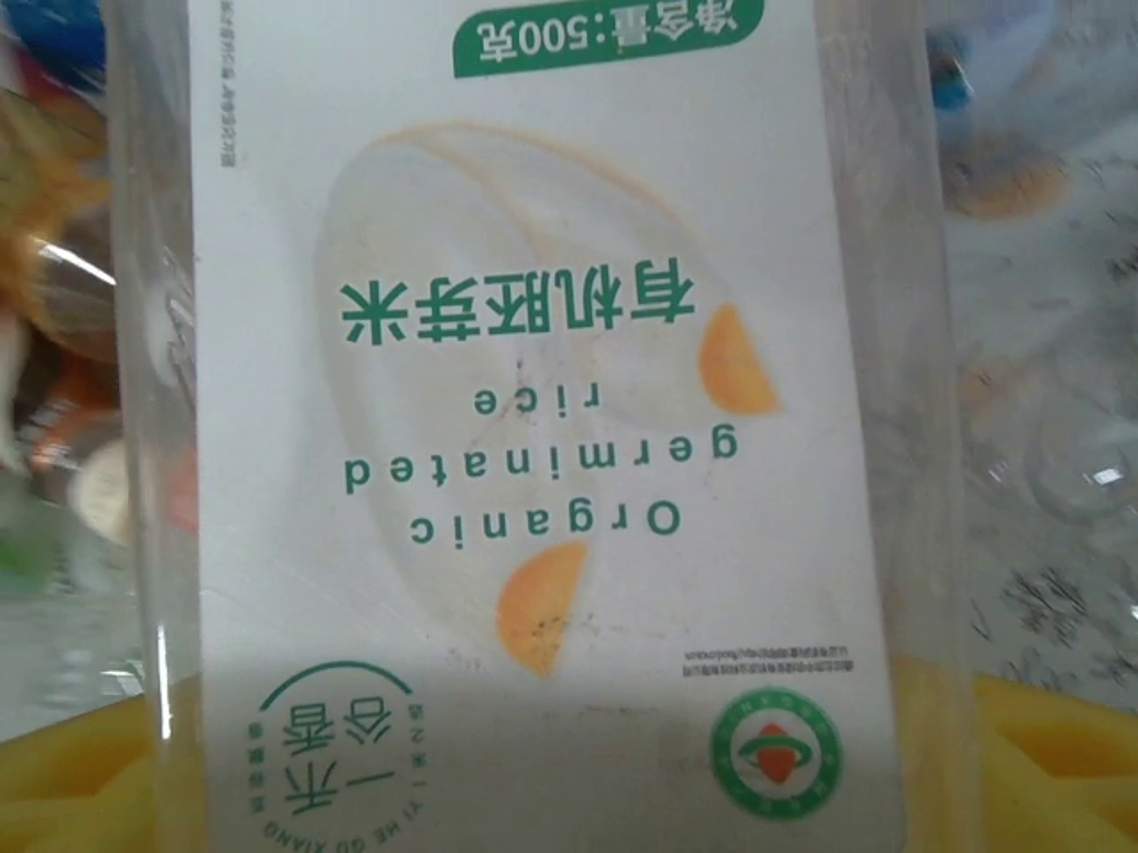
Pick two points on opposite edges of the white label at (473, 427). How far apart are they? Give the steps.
True span: about 5.8 cm
Endpoints: (200, 433), (860, 420)
Apparent span = sqrt((860 - 200)^2 + (433 - 420)^2) = 660 px
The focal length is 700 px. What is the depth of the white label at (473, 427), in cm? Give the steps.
Distance = focal length * true span / apparent span = 700 * 5.8 / 660 = 6.2 cm
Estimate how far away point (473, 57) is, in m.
0.06
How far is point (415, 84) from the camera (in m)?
0.06
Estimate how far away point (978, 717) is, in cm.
7.1
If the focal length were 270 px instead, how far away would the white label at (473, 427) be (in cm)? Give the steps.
Distance = focal length * true span / apparent span = 270 * 5.8 / 660 = 2.4 cm
